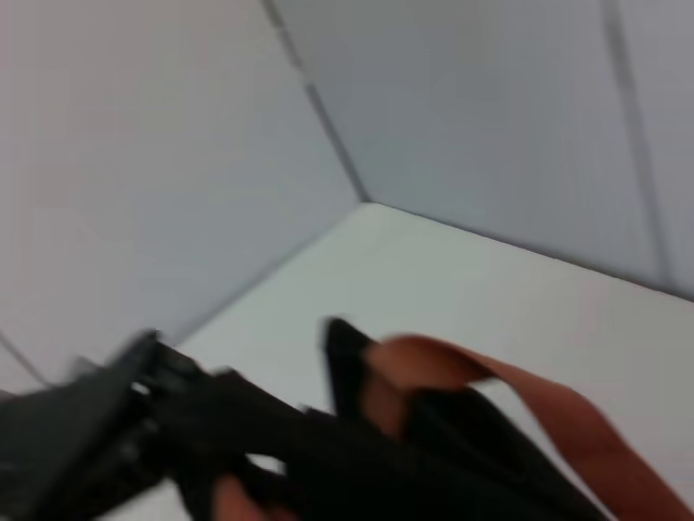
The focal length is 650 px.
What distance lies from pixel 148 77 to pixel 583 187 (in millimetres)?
440

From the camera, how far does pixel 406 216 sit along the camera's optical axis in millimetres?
778

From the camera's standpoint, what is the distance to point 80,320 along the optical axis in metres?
0.713

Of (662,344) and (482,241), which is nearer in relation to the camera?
(662,344)

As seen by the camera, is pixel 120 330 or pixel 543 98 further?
pixel 120 330

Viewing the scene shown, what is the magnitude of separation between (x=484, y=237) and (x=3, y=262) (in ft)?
1.576

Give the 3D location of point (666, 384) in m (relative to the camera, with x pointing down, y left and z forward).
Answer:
(0.079, -0.201, 0.428)

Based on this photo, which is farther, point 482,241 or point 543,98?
point 482,241

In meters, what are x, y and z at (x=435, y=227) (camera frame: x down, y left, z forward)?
(-0.039, -0.090, 0.728)

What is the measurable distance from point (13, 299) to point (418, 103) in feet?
1.470

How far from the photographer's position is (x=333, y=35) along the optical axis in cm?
66.9

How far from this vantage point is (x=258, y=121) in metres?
0.747

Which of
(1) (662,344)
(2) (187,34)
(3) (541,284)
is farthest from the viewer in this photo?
(2) (187,34)

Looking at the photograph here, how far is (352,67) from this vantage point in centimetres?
68.0

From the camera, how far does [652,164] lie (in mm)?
439

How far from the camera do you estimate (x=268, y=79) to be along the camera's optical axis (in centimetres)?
73.8

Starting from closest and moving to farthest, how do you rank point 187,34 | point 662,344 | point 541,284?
point 662,344 → point 541,284 → point 187,34

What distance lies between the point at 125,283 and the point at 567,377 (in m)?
0.481

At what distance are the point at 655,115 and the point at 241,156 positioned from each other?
463 mm

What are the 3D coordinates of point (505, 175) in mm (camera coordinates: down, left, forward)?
(-76, -133, 577)

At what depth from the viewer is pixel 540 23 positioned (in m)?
0.434

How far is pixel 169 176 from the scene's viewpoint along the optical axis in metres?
0.714

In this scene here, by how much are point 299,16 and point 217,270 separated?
29.9 cm
